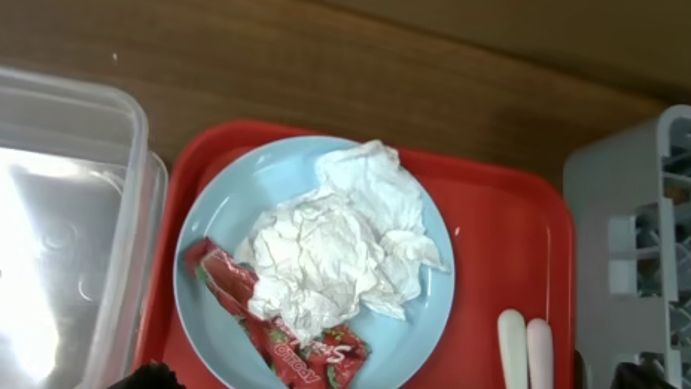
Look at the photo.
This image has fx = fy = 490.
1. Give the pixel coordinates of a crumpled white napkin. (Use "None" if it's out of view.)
(322, 246)
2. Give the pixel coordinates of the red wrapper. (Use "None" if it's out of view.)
(310, 358)
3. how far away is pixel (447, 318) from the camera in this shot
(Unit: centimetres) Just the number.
32.3
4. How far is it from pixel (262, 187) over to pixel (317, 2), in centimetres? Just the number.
16.2
